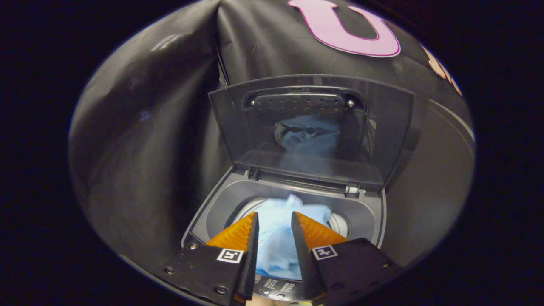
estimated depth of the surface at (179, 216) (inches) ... 11.9
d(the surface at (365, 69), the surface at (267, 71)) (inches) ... 10.7
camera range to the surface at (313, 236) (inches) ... 3.5
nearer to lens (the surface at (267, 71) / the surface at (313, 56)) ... surface at (313, 56)
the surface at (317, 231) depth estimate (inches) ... 3.8
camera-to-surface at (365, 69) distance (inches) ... 8.5
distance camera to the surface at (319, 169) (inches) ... 10.4
